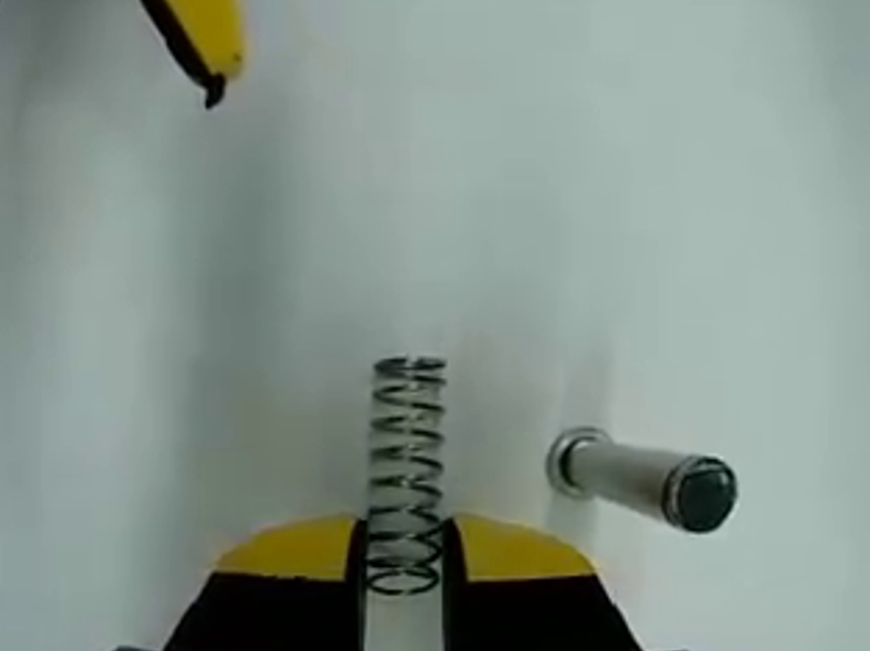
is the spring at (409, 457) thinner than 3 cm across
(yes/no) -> yes
